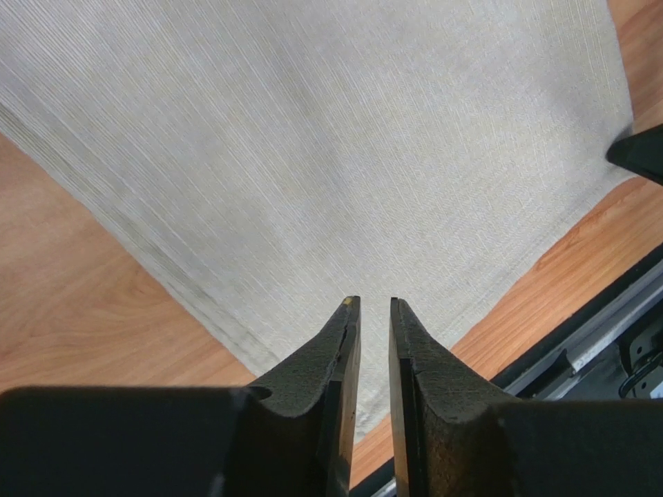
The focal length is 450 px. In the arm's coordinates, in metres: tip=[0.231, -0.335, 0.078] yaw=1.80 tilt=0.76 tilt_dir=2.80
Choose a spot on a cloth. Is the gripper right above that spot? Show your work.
Cloth: pixel (323, 150)
Going straight down, the gripper lands at: (308, 260)
Error right in the picture ≈ 0.007 m
Error up in the picture ≈ 0.050 m
Picture right, in the arm's axes = (cos(yaw), sin(yaw)) = (cos(1.80), sin(1.80)) = (-0.227, 0.974)
Picture up, in the arm's axes = (-sin(yaw), cos(yaw)) = (-0.974, -0.227)
Move = error right × picture right + error up × picture up = 0.007 × (-0.227, 0.974) + 0.050 × (-0.974, -0.227) = (-0.050, -0.005) m
New position = tip + move = (0.231, -0.335) + (-0.050, -0.005) = (0.181, -0.340) m
Distance to move = √((-0.050)² + (-0.005)²) = 0.050 m
Lined up (within 0.02 m)? 0.050 ≥ 0.02, so no
